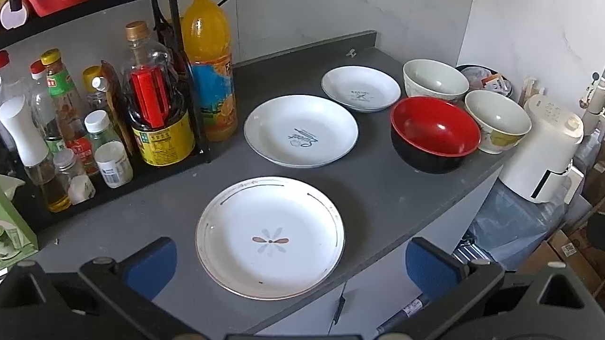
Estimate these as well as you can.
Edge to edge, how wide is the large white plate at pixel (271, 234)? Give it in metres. 0.209 m
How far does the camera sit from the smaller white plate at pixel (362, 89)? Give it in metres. 0.815 m
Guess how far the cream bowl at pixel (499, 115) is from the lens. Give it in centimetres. 69.1 cm
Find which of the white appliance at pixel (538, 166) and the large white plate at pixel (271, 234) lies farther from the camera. the white appliance
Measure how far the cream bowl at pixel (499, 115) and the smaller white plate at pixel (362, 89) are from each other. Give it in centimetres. 33.1 cm
